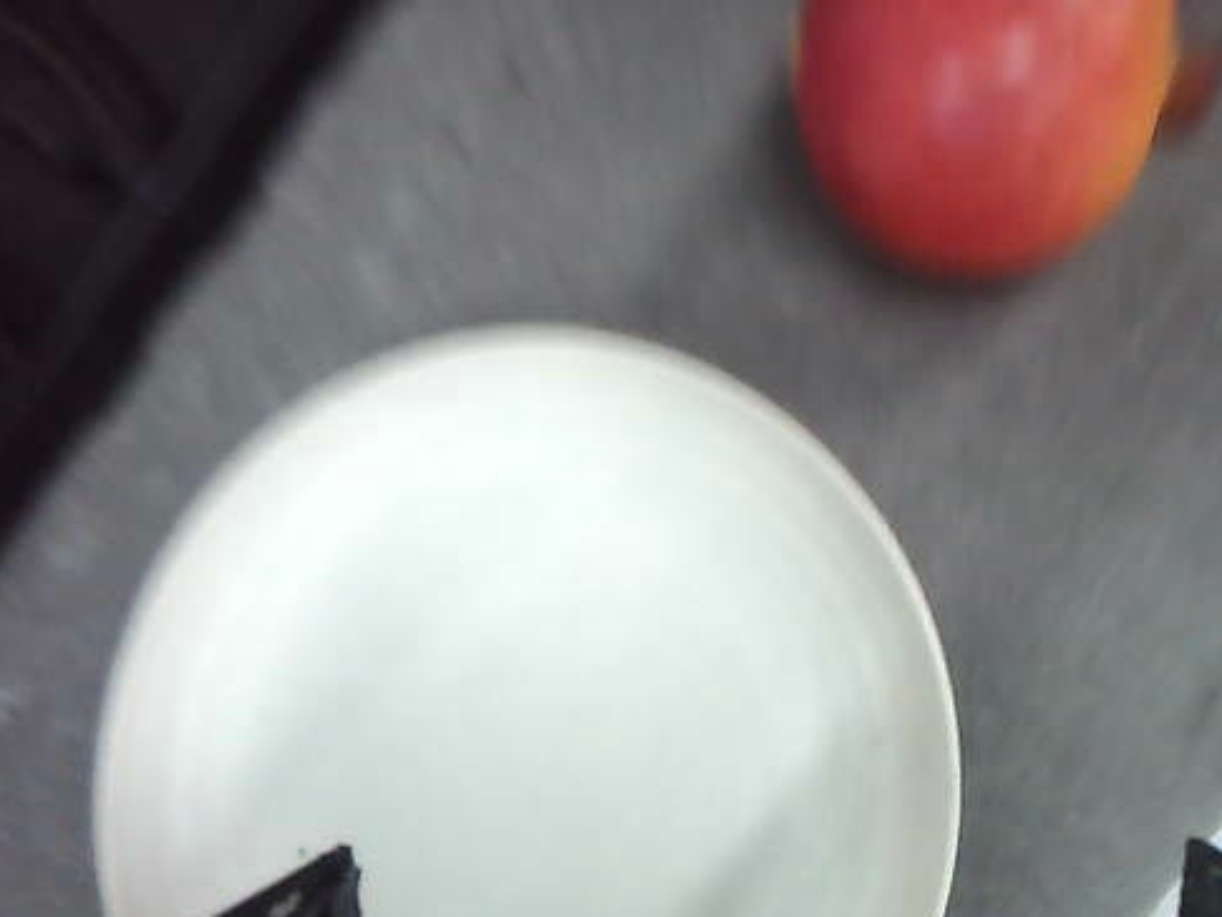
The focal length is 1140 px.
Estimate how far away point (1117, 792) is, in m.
0.264
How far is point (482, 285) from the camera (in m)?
0.308
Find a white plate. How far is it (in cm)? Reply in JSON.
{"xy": [535, 623], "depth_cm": 28.6}
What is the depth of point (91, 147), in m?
0.306
